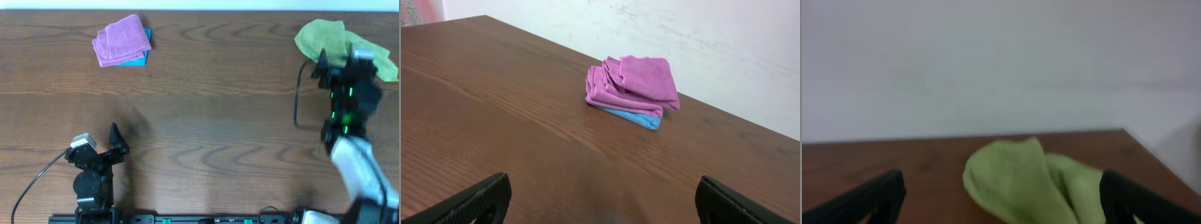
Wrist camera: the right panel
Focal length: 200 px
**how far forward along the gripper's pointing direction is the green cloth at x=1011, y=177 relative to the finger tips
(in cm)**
19.5

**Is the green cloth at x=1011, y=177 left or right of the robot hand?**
right

